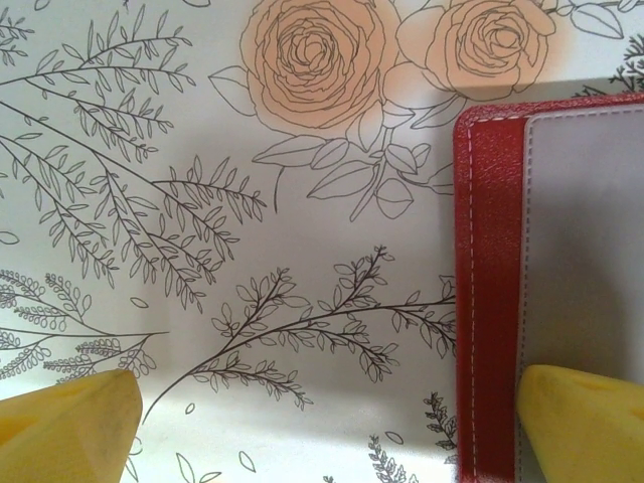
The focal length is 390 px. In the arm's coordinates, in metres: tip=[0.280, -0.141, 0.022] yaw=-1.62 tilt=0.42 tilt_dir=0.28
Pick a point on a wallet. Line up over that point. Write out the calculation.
Wallet: at (548, 173)
Spot straight below the gripper: (338, 369)
Error right in the image: about 0.048 m
Error up in the image: about 0.049 m
Image right, in the arm's axes = (cos(yaw), sin(yaw)) = (cos(-1.62), sin(-1.62)) = (-0.049, -0.999)
Image up, in the arm's axes = (-sin(yaw), cos(yaw)) = (0.999, -0.049)
Move = error right * image right + error up * image up = 0.048 * (-0.049, -0.999) + 0.049 * (0.999, -0.049) = (0.047, -0.050) m
Target = tip + move = (0.280, -0.141) + (0.047, -0.050) = (0.327, -0.191) m
Distance to move = sqrt(0.047^2 + (-0.050)^2) = 0.069 m
Lined up already (within 0.02 m)? 0.069 >= 0.02, so no
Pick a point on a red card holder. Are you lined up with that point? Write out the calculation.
Red card holder: at (488, 131)
Spot straight below the gripper: (338, 369)
Error right in the image: about 0.035 m
Error up in the image: about 0.059 m
Image right, in the arm's axes = (cos(yaw), sin(yaw)) = (cos(-1.62), sin(-1.62)) = (-0.049, -0.999)
Image up, in the arm's axes = (-sin(yaw), cos(yaw)) = (0.999, -0.049)
Move = error right * image right + error up * image up = 0.035 * (-0.049, -0.999) + 0.059 * (0.999, -0.049) = (0.057, -0.038) m
Target = tip + move = (0.280, -0.141) + (0.057, -0.038) = (0.337, -0.179) m
Distance to move = sqrt(0.057^2 + (-0.038)^2) = 0.069 m
Lined up (within 0.02 m)? 0.069 >= 0.02, so no
